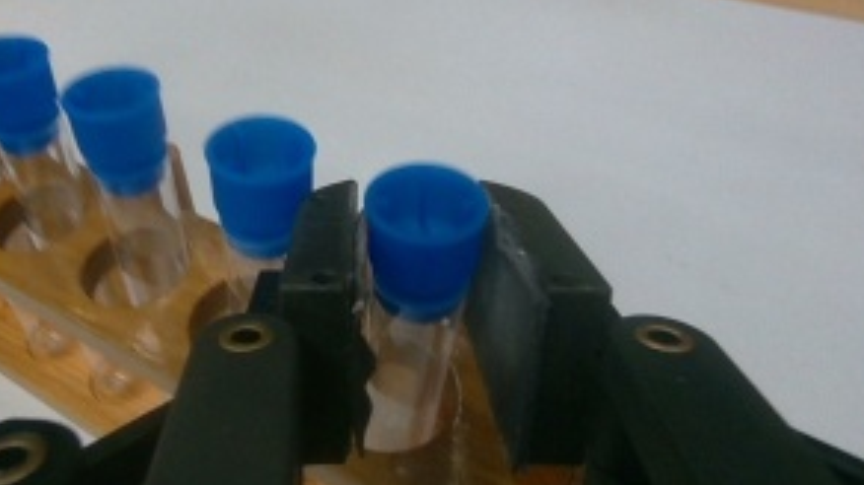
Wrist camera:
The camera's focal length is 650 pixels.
If you cut the photo vertically between the blue-capped test tube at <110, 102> and the blue cap at <258, 152>, would the blue cap at <258, 152> be on the right-hand piece?
A) yes
B) no
A
To guard the blue-capped test tube against a sideways collision with the blue cap at <258, 152>, on which side of the blue-capped test tube should a bumper go, right or left?
A) left
B) right
B
